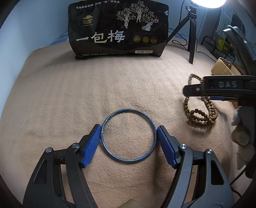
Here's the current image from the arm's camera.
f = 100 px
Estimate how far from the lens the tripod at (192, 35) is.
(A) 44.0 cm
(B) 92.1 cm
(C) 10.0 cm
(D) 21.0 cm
D
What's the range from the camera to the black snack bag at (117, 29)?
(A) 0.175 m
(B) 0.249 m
A
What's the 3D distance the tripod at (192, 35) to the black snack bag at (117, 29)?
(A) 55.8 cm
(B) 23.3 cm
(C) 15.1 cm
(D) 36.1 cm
B
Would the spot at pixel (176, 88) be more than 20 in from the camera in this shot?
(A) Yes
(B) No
B
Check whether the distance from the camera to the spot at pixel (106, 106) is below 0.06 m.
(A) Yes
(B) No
B
